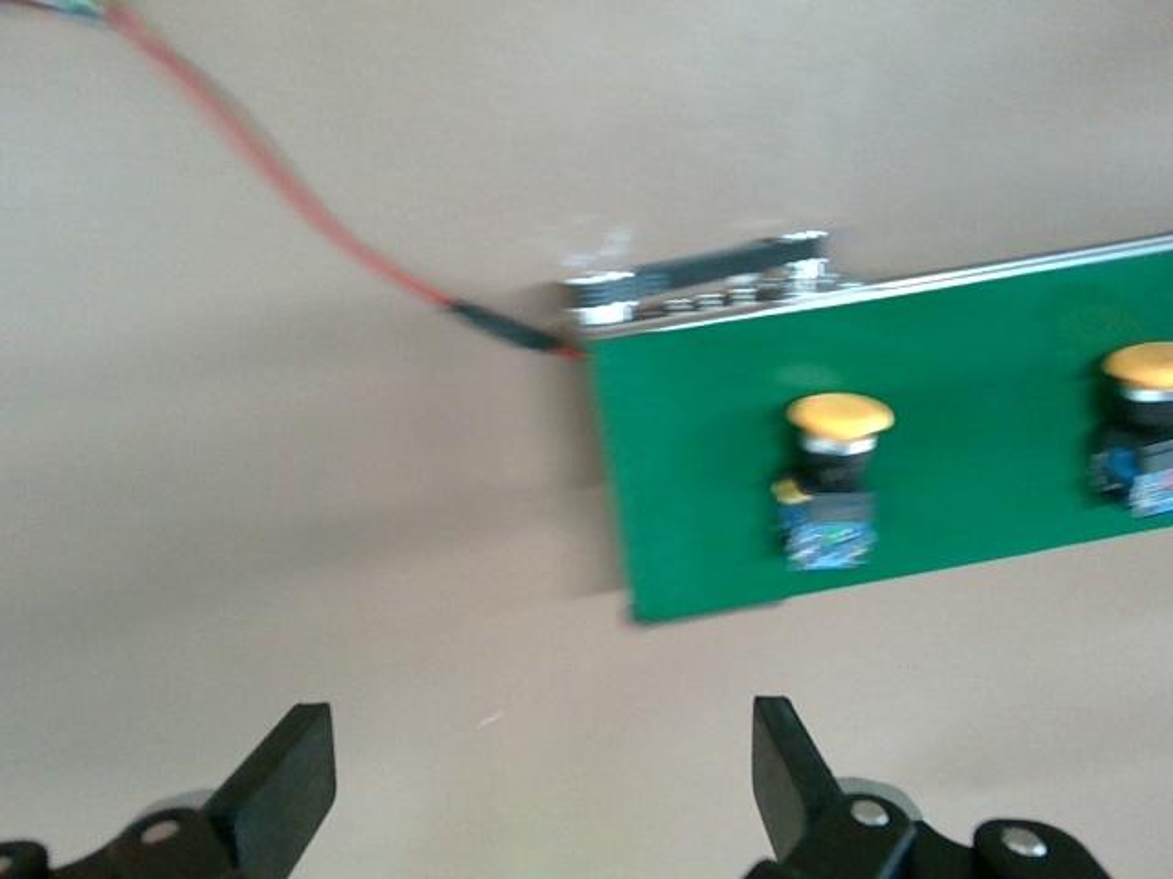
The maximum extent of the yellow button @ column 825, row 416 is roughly 0.048 m.
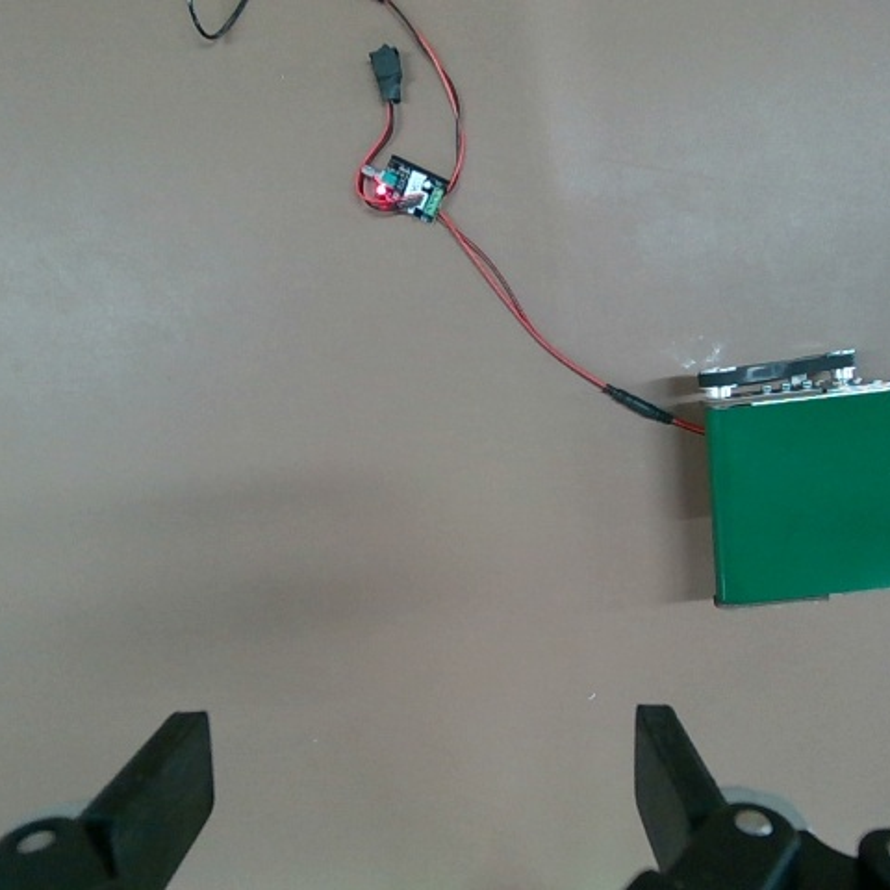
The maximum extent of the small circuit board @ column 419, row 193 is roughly 0.051 m.
